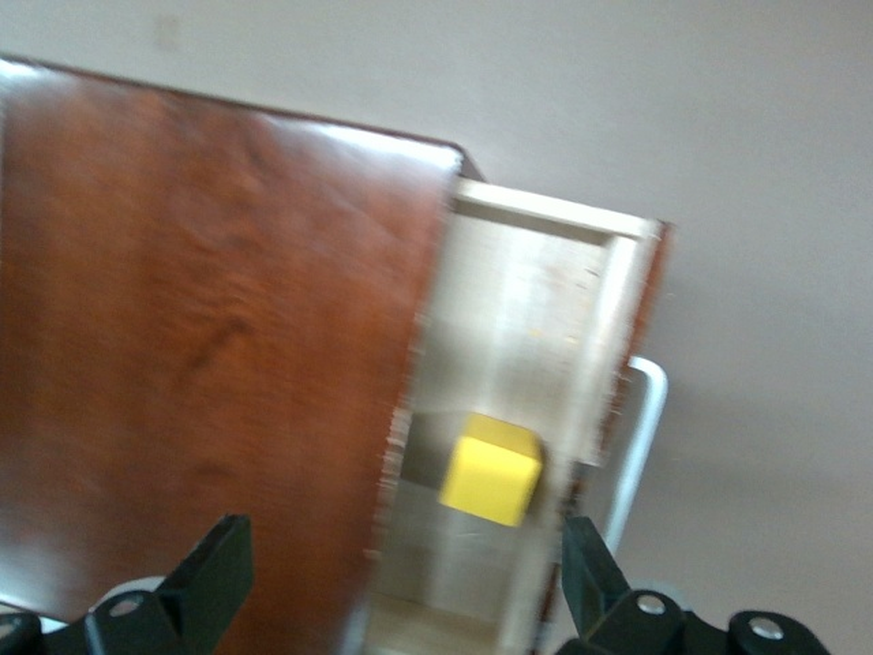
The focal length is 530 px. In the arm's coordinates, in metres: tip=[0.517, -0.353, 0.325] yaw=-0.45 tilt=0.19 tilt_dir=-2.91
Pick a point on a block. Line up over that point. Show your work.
Block: at (495, 464)
Spot straight below the gripper: (471, 359)
Gap right in the image ≈ 0.019 m
Gap up in the image ≈ -0.052 m
Image right, in the arm's axes = (cos(yaw), sin(yaw)) = (cos(-0.45), sin(-0.45)) = (0.900, -0.435)
Image up, in the arm's axes = (-sin(yaw), cos(yaw)) = (0.435, 0.900)
Move = gap right * image right + gap up * image up = 0.019 * (0.900, -0.435) + (-0.052) * (0.435, 0.900) = (-0.006, -0.055) m
New position = tip + move = (0.517, -0.353) + (-0.006, -0.055) = (0.511, -0.408) m
Distance to move = sqrt((-0.006)^2 + (-0.055)^2) = 0.055 m
Lined up to begin with (within 0.02 m)? 0.055 >= 0.02, so no
